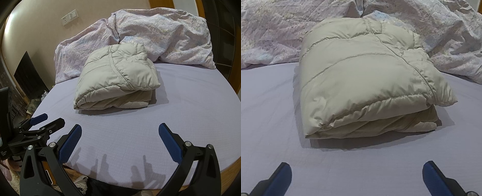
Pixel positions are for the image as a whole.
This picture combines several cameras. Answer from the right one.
the crumpled floral duvet at 287,27 camera depth	41cm
the spot at pixel 473,81 camera depth	56cm
the beige puffer jacket at 366,75 camera depth	22cm
the spot at pixel 334,66 camera depth	24cm
the spot at pixel 313,102 camera depth	22cm
the spot at pixel 359,0 camera depth	46cm
more distant of the spot at pixel 262,98 / the spot at pixel 465,71	the spot at pixel 465,71
the beige puffer jacket at 366,75 distance from the crumpled floral duvet at 287,27	35cm
